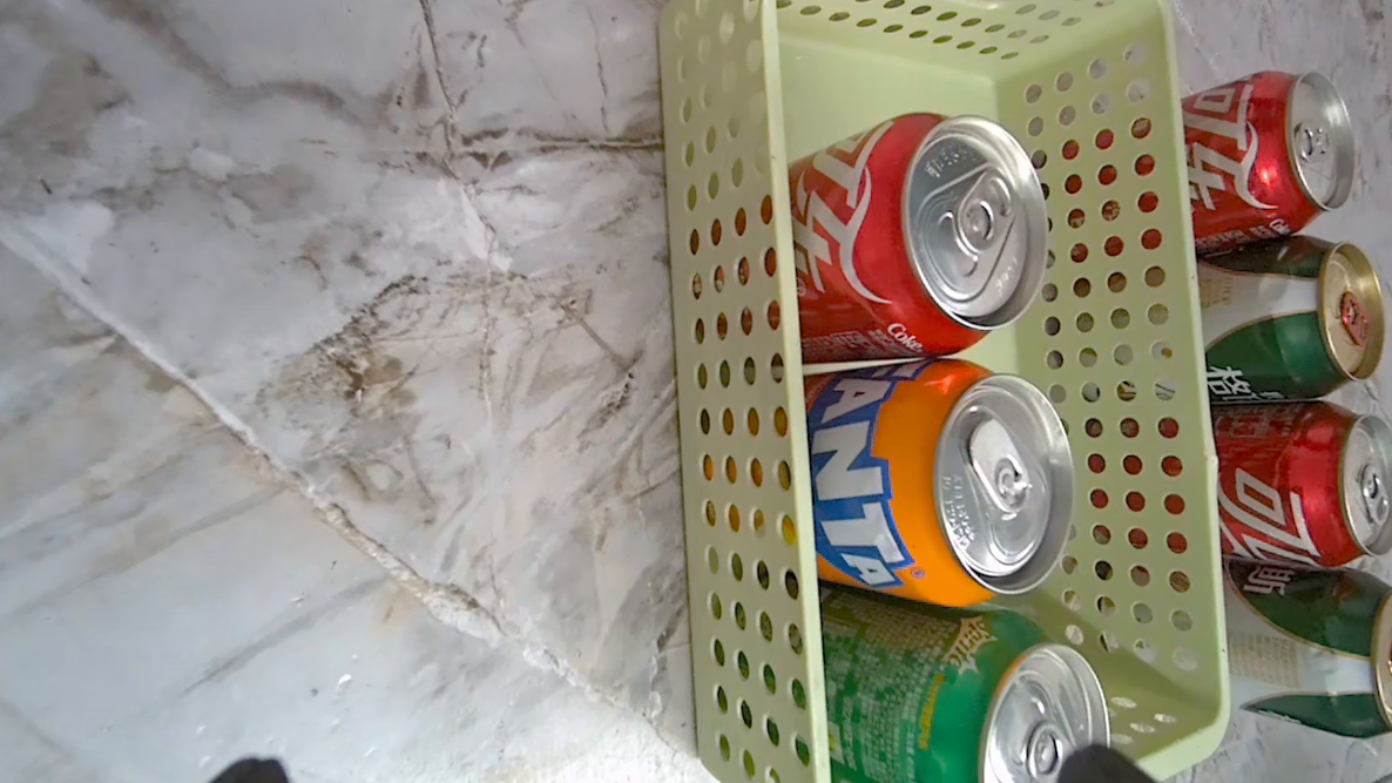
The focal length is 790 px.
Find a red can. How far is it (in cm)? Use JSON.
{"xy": [1269, 127], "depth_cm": 31.4}
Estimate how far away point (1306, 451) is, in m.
0.322
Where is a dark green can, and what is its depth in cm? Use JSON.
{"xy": [964, 704], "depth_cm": 20.7}
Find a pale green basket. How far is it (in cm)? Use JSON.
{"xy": [808, 44], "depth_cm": 33.3}
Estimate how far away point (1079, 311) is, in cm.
36.5
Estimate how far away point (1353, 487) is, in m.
0.321
